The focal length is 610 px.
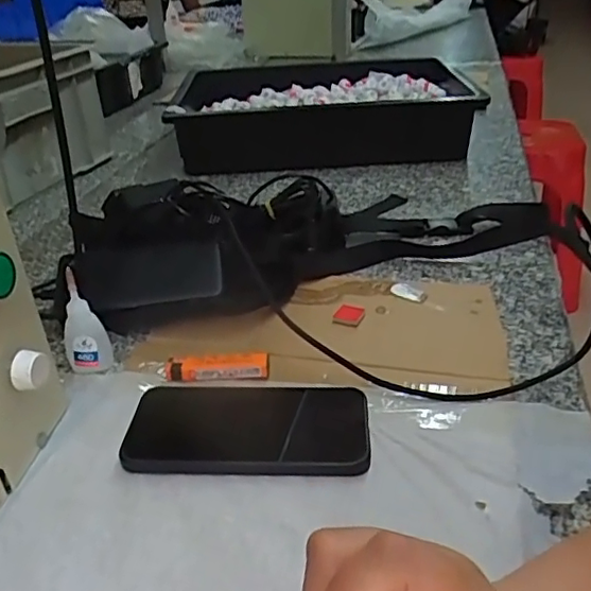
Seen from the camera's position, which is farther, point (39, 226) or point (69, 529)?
point (39, 226)

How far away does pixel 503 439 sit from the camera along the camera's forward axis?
0.412 m

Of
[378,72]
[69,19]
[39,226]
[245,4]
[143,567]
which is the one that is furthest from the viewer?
[245,4]

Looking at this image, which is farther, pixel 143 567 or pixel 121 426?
pixel 121 426

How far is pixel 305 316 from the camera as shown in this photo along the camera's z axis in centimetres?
56.0

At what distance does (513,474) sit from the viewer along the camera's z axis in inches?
14.97

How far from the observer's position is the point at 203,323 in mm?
550

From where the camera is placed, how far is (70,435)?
434 mm

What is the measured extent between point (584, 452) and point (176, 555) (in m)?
0.270

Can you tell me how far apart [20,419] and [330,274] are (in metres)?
0.324

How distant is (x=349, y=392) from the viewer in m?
0.449

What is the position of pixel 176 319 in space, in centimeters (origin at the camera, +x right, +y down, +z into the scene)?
(-10.8, 2.2, 55.7)

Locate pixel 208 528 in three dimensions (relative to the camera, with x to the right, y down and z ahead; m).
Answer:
(-0.051, 0.137, 0.356)

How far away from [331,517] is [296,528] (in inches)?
0.91

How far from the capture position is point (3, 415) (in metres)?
0.389

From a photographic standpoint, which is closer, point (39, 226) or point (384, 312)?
point (384, 312)

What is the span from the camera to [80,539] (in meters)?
0.355

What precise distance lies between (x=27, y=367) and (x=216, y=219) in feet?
0.829

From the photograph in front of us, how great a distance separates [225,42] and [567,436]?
143.2cm

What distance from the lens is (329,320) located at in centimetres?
55.0

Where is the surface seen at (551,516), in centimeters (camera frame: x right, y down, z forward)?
(15.2, 13.1, 36.2)

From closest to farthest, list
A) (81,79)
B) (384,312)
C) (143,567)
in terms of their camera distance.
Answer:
1. (143,567)
2. (384,312)
3. (81,79)

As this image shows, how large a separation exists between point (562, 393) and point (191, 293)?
0.325 m
